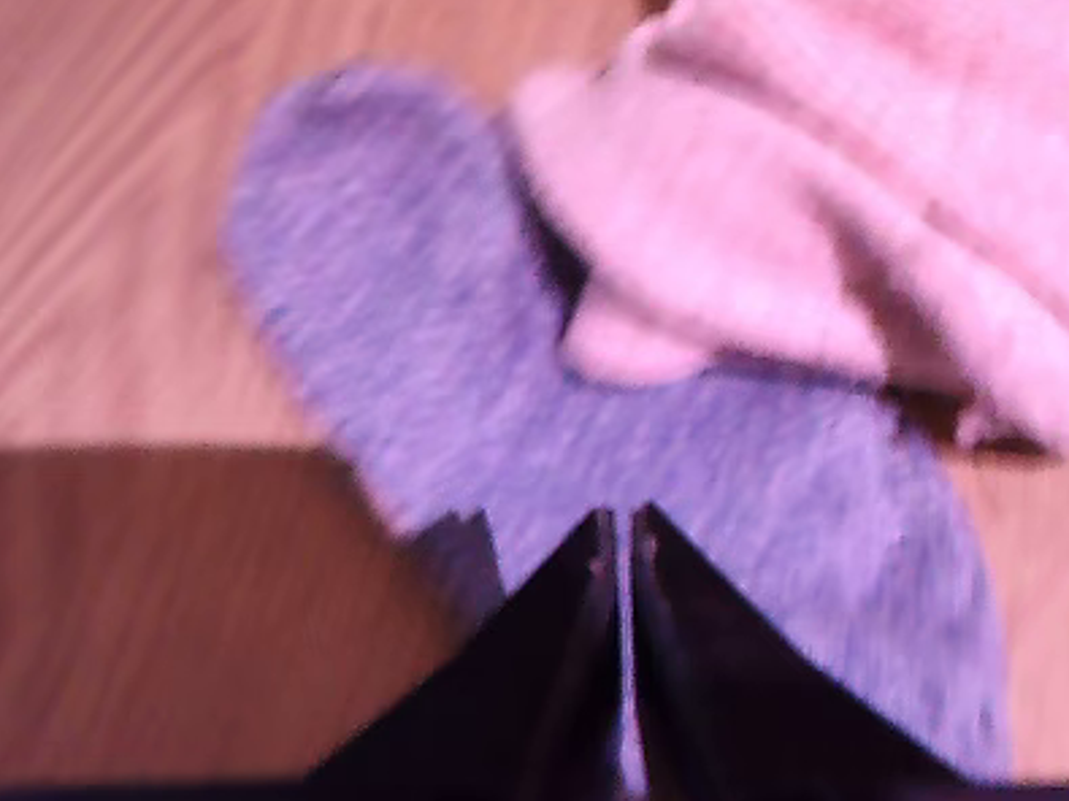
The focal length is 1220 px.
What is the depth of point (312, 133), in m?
0.243
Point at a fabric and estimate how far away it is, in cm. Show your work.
Location: (404, 280)
Edges: (239, 181), (1008, 729)
Size in the image = sqrt((1008 - 239)**2 + (729 - 181)**2) = 944 px
True size ~ 17.3 cm
Distance from the camera = focal length * true size / size in the image = 1220 * 17.3 / 944 = 22.4 cm
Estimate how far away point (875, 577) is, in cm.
22.6
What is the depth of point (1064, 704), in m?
0.226
